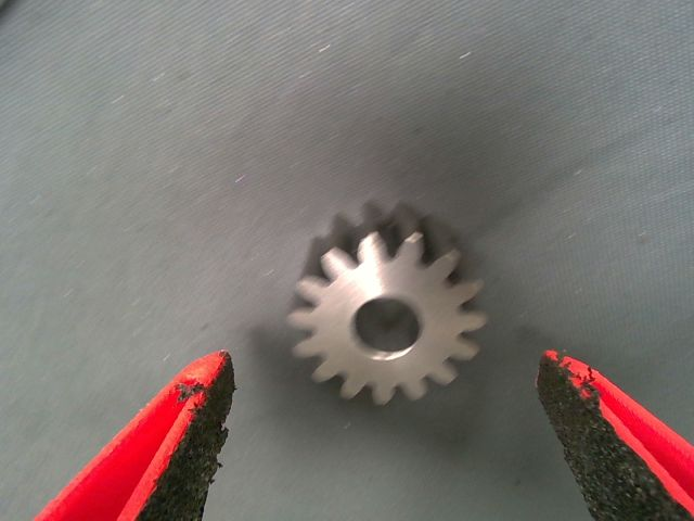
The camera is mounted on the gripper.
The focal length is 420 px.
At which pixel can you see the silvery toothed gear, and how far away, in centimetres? (385, 318), 11.4 cm
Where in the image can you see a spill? I can't find the spill in this picture.
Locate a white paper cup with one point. I can't tell, because I don't see any white paper cup.
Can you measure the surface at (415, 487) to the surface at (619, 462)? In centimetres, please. about 9.0 cm
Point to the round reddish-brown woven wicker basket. I don't see the round reddish-brown woven wicker basket anywhere in the frame.
